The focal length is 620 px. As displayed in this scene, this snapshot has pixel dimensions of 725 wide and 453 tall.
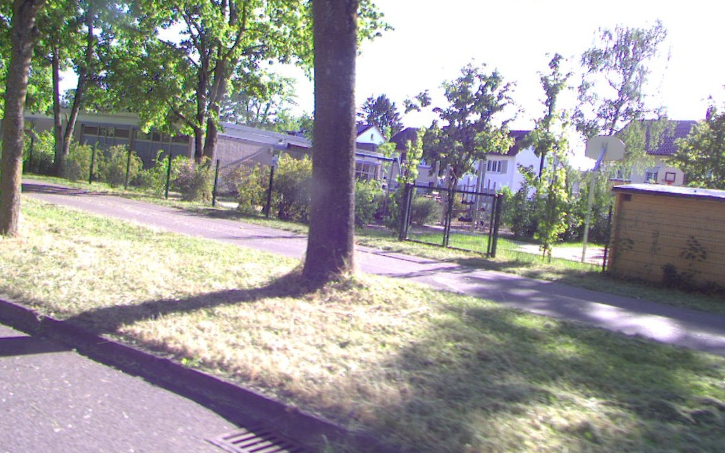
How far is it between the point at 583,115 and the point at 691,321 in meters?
27.4

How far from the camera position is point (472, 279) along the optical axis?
10.8 metres

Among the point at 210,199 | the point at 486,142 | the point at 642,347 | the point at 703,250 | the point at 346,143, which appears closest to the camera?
the point at 642,347

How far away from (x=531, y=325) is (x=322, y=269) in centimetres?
246

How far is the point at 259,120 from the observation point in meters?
68.3

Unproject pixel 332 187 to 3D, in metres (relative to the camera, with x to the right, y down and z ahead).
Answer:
(-0.35, -0.43, 7.26)

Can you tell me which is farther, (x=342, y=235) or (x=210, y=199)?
(x=210, y=199)

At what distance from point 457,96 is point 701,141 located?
1566cm

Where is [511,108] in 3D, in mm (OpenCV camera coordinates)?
(9441, -7226, 39069)

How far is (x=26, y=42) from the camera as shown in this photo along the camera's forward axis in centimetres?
890

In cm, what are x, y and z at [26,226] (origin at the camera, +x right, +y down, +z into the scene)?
(-570, -1, 1080)

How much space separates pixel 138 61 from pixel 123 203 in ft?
45.0

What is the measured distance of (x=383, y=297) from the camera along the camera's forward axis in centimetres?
703

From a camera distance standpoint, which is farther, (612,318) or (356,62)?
(612,318)

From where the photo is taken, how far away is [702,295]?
464 inches

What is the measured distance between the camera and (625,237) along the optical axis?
13340 mm

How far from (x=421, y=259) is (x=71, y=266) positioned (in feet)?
23.4

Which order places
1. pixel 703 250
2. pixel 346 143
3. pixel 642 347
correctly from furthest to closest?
1. pixel 703 250
2. pixel 346 143
3. pixel 642 347

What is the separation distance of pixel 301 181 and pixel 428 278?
31.3 feet

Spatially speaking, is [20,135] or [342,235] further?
[20,135]

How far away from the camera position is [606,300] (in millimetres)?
10186

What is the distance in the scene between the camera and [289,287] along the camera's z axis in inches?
282

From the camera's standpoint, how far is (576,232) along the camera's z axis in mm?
26647
